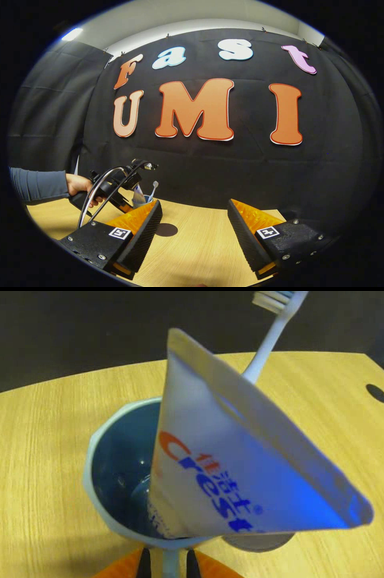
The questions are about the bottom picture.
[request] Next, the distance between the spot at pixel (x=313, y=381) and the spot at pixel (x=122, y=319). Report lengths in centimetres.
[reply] About 35.4 cm.
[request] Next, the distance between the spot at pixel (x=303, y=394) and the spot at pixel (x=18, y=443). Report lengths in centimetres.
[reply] About 46.7 cm.
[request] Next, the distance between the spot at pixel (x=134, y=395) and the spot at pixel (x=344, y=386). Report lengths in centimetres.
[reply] About 40.5 cm.
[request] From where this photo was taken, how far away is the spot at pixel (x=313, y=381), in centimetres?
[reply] About 42.8 cm.
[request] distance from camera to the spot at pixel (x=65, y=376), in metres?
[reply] About 0.366 m.
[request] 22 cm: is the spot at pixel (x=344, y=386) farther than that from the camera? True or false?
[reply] True.
